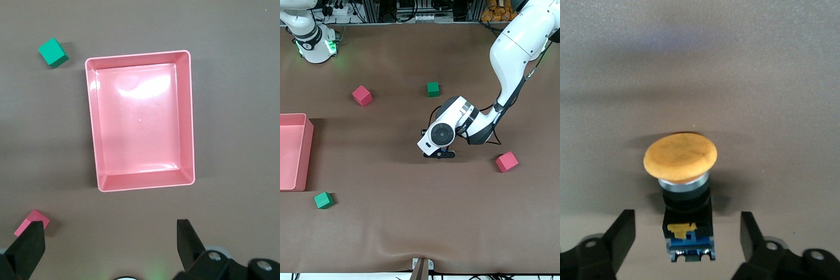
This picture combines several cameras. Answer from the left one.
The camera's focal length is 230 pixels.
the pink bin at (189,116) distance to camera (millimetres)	555
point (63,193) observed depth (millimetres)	652
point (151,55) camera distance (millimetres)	530
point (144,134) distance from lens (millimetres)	638
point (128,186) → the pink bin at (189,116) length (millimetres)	230
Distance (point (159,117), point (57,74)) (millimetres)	303
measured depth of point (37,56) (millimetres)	585
